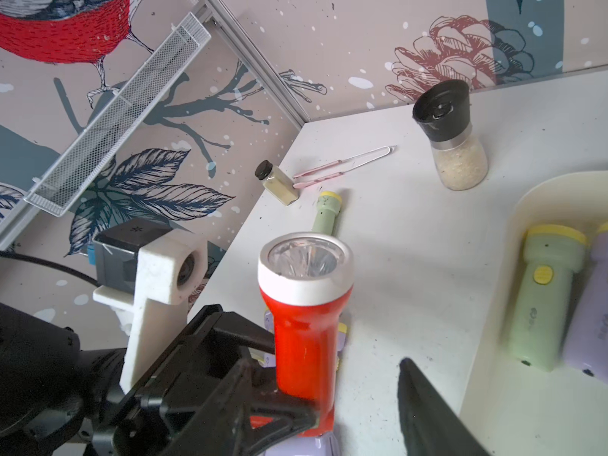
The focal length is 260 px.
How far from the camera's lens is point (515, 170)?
0.314 m

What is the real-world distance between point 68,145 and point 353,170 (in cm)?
58.0

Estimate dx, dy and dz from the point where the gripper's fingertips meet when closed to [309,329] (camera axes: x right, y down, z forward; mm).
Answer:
(-5, -3, 32)

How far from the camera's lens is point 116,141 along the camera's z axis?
0.555 metres

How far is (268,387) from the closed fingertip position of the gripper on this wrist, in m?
0.077

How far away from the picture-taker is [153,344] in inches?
6.32

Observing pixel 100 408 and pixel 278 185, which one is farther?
pixel 278 185

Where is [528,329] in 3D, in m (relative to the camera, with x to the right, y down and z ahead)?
(0.195, 0.082, 0.207)

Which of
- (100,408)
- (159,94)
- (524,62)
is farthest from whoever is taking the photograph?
(159,94)

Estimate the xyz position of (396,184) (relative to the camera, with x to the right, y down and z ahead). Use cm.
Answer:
(16.5, -7.2, 43.7)

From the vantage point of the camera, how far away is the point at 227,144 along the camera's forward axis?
0.734 m

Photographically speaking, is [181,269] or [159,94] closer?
[181,269]

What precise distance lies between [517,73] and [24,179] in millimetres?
904

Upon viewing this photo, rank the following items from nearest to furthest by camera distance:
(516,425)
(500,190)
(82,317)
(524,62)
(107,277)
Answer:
(107,277)
(516,425)
(500,190)
(524,62)
(82,317)

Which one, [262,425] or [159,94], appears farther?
[159,94]

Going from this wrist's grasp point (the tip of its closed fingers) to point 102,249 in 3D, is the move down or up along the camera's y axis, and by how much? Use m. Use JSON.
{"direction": "up", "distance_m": 0.040}

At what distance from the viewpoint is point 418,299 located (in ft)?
1.051

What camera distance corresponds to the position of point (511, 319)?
8.94 inches

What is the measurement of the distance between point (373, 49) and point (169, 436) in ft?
2.028

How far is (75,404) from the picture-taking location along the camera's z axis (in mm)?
175

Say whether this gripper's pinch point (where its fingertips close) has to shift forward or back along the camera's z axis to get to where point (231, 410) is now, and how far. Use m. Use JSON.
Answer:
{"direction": "back", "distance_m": 0.017}

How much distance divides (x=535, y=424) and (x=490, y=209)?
21.4 cm

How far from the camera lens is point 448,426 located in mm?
62

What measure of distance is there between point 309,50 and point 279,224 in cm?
39.3

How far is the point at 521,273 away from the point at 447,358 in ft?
0.374

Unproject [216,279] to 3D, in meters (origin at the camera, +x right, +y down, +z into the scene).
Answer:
(-0.220, 0.123, 0.677)

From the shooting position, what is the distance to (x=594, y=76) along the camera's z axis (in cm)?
30.3
